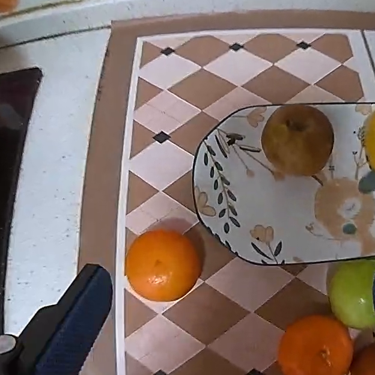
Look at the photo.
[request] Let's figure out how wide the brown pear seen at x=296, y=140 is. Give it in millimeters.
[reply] 65 mm.
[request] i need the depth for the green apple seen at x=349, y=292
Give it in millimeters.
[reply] 278 mm.
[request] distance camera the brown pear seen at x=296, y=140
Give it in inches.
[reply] 12.4 in.
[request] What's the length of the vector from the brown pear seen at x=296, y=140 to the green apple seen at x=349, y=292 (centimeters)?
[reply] 13.6 cm.
